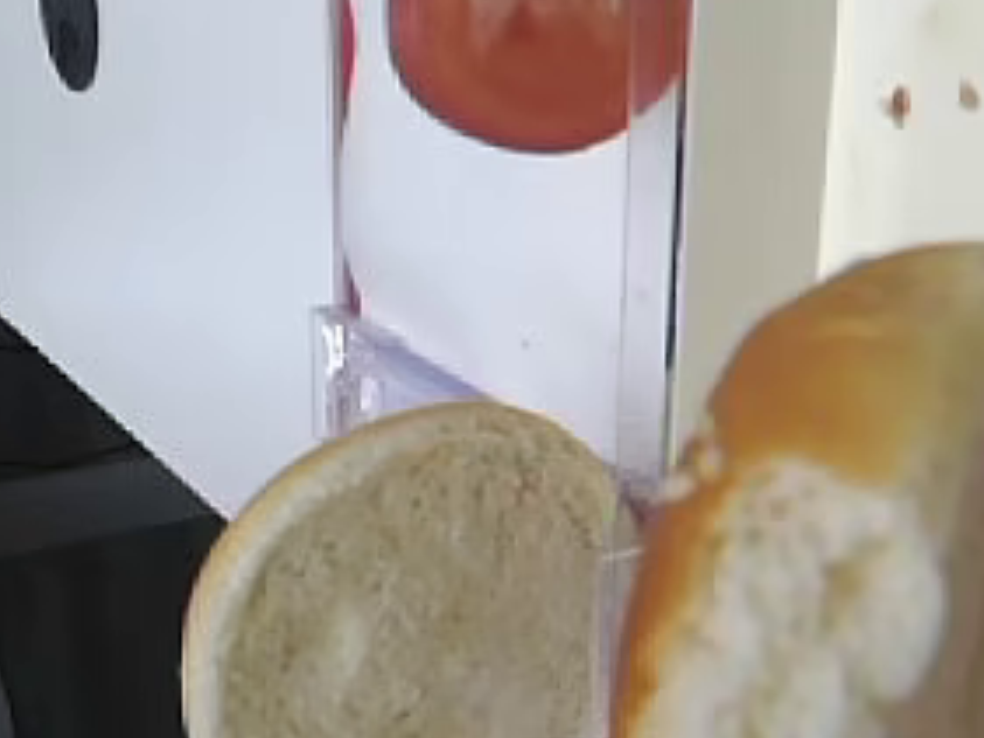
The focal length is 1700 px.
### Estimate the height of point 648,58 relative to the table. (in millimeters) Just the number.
16

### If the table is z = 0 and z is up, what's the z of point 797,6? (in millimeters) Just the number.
0

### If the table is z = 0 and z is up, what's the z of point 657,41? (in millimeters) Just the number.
15

